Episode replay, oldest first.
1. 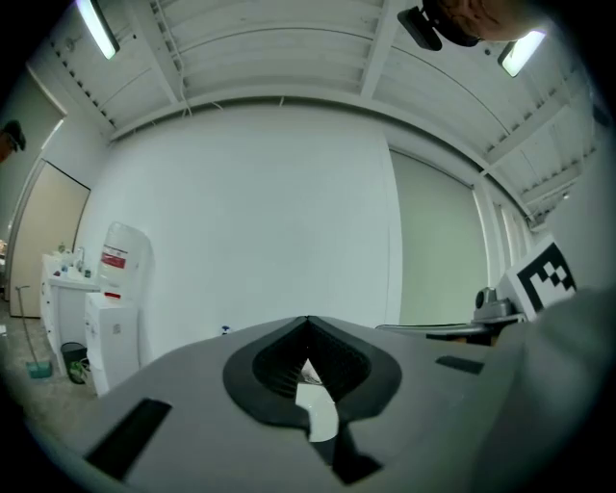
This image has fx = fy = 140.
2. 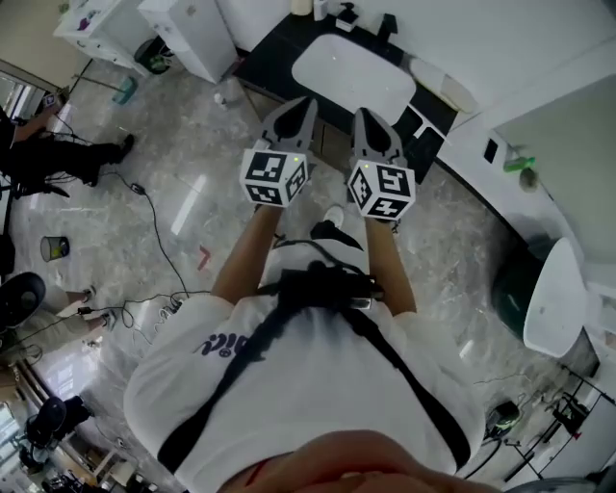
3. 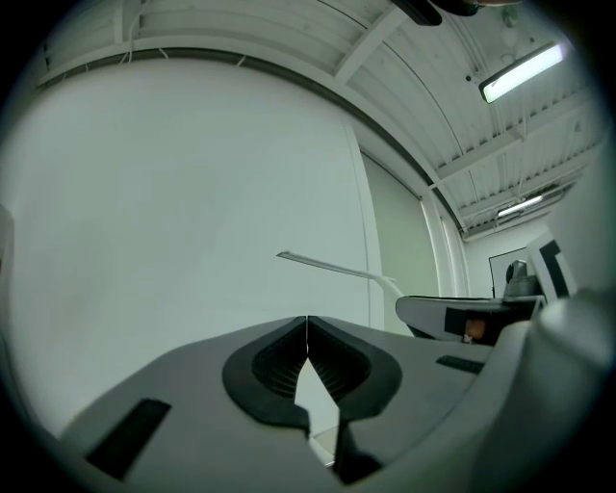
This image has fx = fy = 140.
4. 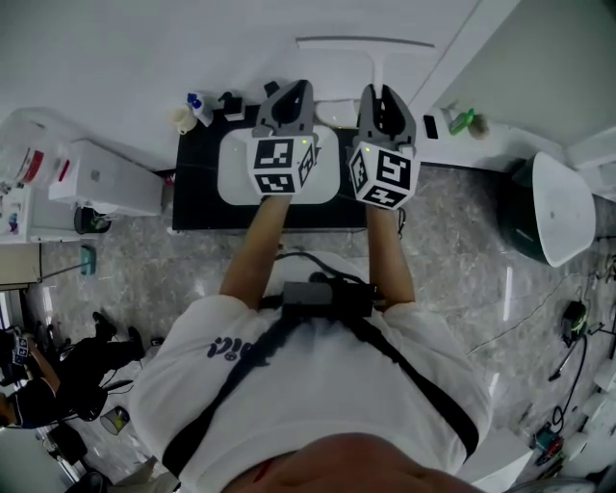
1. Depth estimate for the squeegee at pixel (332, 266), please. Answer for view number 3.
454 millimetres
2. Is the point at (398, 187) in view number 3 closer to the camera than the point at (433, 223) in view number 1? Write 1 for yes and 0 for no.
0
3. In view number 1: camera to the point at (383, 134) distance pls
1024 millimetres
